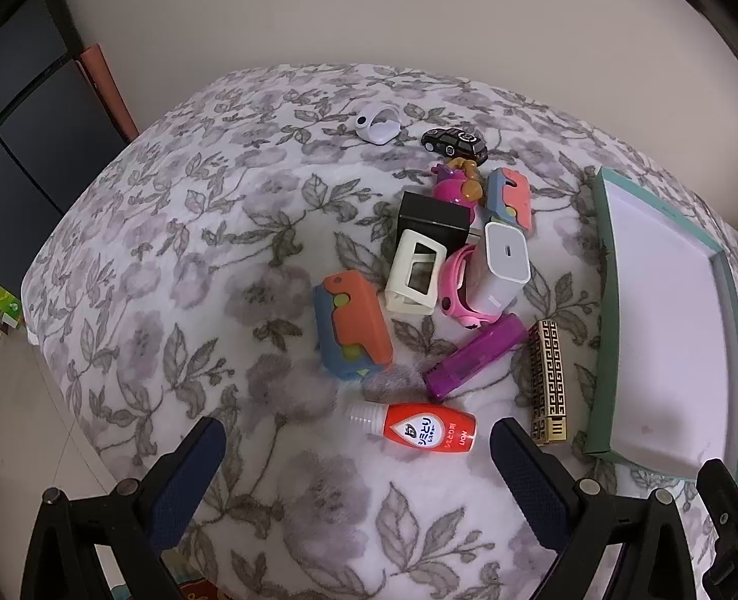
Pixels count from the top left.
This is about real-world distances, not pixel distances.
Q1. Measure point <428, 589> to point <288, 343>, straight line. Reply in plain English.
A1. Close to 190mm.

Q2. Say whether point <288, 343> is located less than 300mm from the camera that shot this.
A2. Yes

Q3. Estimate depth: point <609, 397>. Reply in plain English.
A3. It's roughly 150mm from the lens.

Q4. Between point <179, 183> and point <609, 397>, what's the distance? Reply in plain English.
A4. Close to 484mm.

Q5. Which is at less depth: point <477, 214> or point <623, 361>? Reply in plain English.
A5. Point <623, 361> is the nearer one.

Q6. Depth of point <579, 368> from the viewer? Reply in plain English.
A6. Maybe 186mm.

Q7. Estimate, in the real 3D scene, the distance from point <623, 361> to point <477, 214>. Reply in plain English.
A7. Roughly 174mm.

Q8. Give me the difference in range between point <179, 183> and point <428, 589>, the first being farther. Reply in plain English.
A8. It's 207mm deeper.

